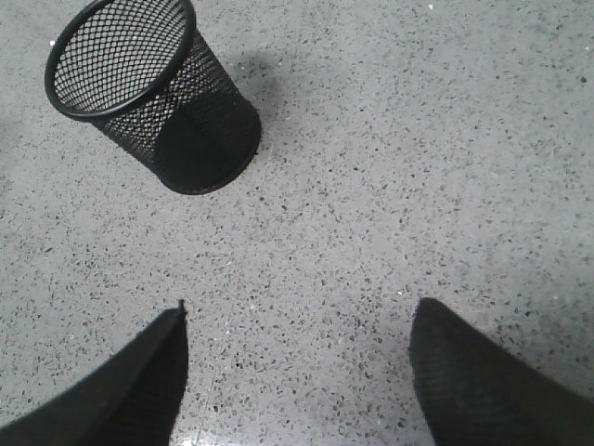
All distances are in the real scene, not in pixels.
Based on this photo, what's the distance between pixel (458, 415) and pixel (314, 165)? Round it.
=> 21 cm.
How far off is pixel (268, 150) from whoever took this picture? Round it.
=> 30 cm.
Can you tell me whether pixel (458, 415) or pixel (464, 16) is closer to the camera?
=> Pixel (458, 415).
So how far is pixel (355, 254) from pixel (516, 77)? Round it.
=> 14 cm.
